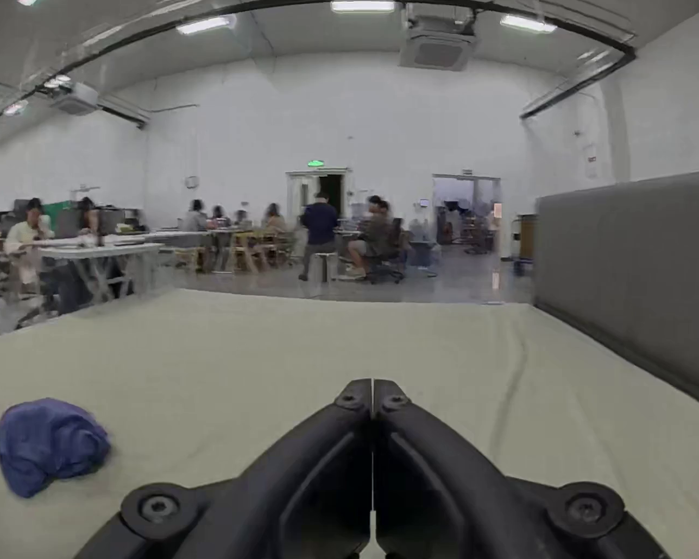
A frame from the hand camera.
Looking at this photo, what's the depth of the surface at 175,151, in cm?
Approximately 711.9 cm.
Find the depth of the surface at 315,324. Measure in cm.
Approximately 113.1 cm.
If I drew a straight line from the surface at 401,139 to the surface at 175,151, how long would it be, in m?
Approximately 6.081 m.
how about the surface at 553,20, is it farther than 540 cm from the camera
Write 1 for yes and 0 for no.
0
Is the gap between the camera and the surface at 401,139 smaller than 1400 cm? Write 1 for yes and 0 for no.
1
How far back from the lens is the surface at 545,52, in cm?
Approximately 507.0 cm.
